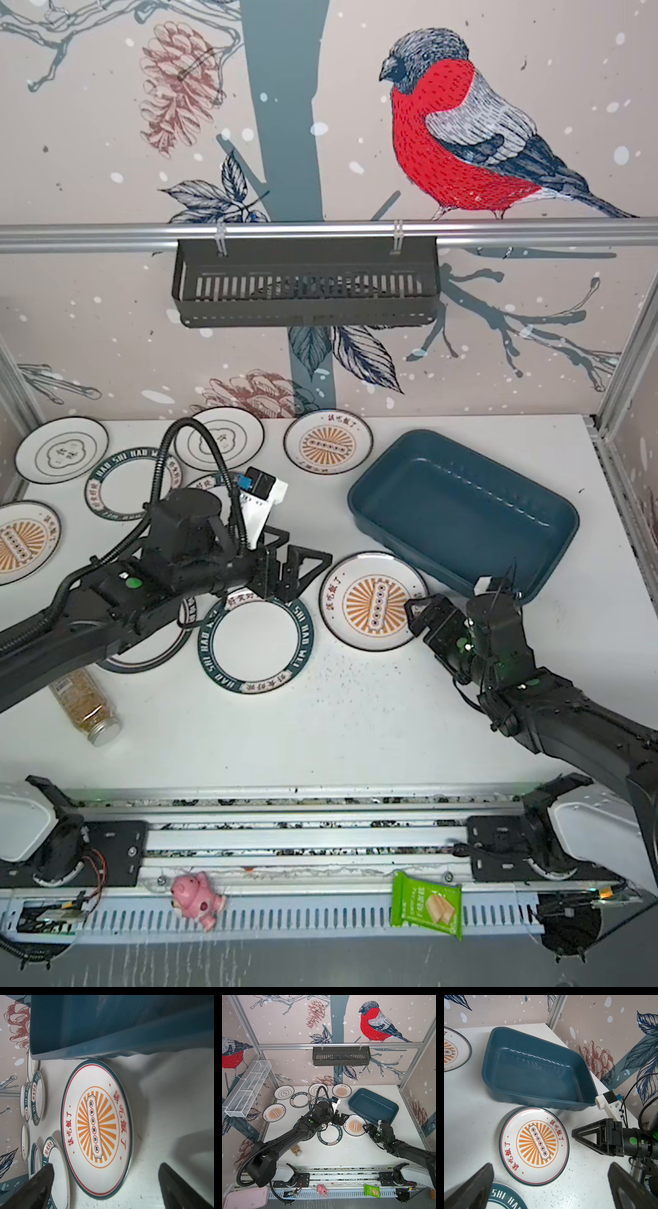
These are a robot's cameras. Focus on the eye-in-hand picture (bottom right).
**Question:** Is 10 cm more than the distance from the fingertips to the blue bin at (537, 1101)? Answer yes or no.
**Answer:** No.

